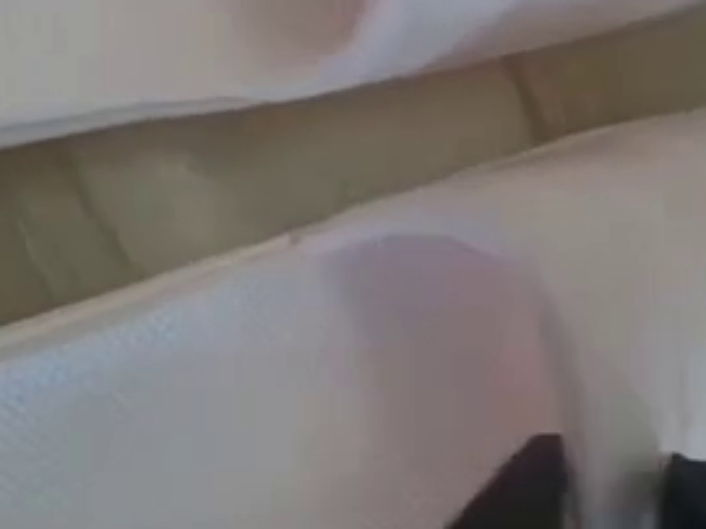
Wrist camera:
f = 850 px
[INFO] measured depth of the surface at <535, 58> (centimeters): 17
[INFO] camera depth of the surface at <108, 353> (centimeters): 12
[INFO] true distance the surface at <118, 478> to the surface at <63, 410> (centimeters): 1
[INFO] depth at the surface at <118, 478> (centimeters): 12
